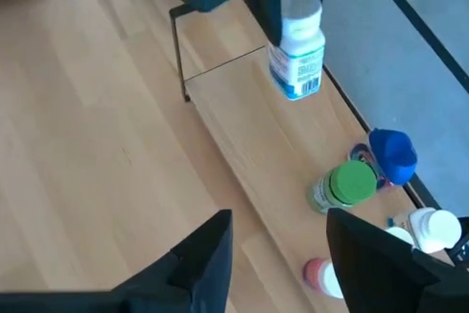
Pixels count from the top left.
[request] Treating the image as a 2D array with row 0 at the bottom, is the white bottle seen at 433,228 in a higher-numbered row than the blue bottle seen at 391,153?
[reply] no
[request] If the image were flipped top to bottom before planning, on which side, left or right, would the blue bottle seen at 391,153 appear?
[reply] right
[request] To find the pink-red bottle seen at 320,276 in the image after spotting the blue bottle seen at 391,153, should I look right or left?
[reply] left
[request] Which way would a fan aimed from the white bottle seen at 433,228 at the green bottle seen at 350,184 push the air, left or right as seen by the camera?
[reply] left
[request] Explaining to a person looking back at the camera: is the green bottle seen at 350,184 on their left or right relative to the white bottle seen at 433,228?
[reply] right
